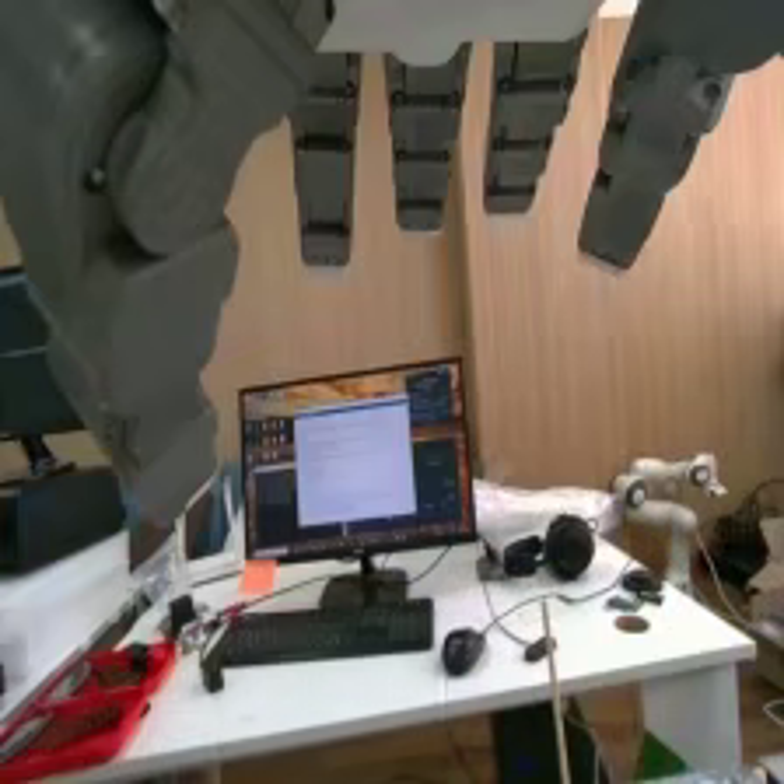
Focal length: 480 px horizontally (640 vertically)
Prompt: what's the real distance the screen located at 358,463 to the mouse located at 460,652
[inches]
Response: 16.4 inches

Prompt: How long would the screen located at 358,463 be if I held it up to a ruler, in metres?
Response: 0.518 metres

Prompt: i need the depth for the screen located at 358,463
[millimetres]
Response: 1100 millimetres

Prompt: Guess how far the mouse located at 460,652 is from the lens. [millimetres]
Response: 791 millimetres

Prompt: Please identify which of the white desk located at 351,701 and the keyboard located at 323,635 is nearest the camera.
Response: the white desk

